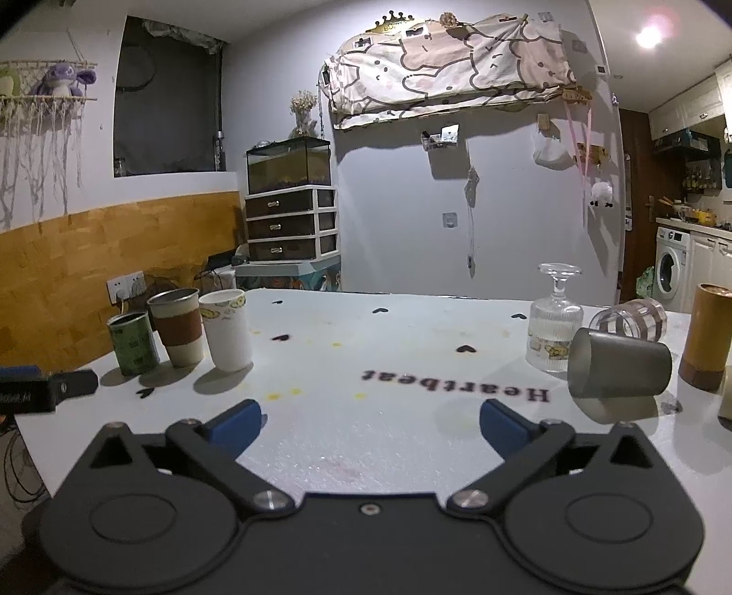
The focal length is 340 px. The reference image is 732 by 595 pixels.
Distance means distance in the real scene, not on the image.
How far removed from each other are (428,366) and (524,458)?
1.105ft

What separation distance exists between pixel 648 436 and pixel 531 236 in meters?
0.98

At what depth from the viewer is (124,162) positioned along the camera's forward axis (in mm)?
929

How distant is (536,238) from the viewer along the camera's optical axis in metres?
1.07

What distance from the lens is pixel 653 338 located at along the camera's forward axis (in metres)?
0.32

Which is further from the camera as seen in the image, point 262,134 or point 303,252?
point 262,134

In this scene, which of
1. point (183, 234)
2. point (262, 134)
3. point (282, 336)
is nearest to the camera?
point (282, 336)

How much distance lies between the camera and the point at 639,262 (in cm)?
232.6

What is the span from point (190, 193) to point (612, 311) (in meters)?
1.47

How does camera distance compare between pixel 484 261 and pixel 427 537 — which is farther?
pixel 484 261

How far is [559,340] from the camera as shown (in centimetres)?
34.5

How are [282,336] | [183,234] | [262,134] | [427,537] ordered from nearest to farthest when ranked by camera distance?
[427,537] < [282,336] < [183,234] < [262,134]

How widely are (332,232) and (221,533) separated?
1306 mm

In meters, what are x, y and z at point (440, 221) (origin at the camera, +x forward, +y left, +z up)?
(1.187, -0.240, 0.350)

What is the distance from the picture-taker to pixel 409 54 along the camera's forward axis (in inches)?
38.51

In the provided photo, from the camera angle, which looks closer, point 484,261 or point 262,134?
point 484,261

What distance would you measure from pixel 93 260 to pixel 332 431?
3.605ft

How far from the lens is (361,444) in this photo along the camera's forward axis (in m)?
0.28

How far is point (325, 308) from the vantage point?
65.1 cm

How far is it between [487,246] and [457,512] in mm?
1198

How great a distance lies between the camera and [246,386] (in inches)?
14.90

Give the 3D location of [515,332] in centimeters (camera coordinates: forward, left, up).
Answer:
(47.9, -21.2, -2.2)

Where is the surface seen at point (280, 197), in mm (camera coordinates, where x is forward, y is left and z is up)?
(1162, 345, 443)
